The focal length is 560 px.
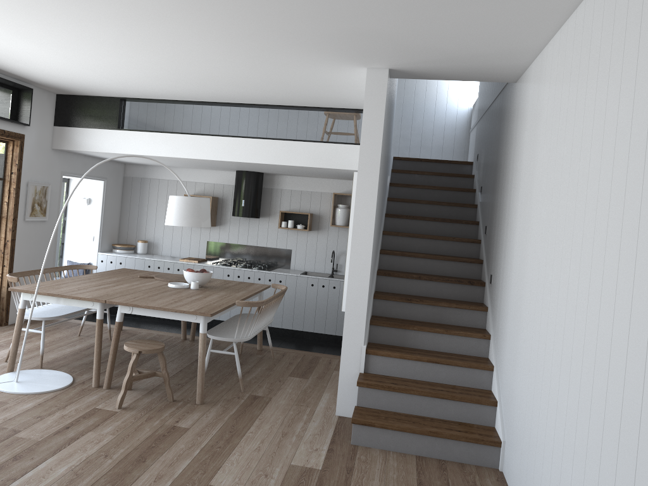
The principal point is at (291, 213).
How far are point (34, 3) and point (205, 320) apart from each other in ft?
8.65

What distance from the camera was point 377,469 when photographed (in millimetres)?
3654

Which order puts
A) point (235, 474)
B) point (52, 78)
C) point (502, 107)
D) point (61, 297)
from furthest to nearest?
point (52, 78), point (502, 107), point (61, 297), point (235, 474)

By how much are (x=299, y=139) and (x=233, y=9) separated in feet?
10.3

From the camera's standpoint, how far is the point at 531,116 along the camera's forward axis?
3.88m

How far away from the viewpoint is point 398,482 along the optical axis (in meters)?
3.49

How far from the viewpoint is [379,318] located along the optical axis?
493 centimetres

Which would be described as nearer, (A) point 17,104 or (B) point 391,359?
(B) point 391,359

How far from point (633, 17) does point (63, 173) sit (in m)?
6.77

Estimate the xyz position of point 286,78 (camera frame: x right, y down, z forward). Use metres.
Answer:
(-0.05, -1.24, 5.18)

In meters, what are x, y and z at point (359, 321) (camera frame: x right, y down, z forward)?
(0.55, 0.88, 4.54)

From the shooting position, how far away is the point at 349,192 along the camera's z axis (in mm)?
8247

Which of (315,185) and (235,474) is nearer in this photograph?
(235,474)

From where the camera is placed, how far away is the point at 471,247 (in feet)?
18.7

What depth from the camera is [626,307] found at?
1997 millimetres

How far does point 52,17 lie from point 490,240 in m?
4.10

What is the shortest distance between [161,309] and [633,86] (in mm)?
3642

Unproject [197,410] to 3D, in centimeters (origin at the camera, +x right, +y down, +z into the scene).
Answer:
(-74, 156, 441)

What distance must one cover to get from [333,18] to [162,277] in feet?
12.3

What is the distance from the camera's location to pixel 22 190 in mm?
6622

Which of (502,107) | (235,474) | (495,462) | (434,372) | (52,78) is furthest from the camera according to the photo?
(52,78)

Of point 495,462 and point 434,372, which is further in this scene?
point 434,372

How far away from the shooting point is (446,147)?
7.98 meters
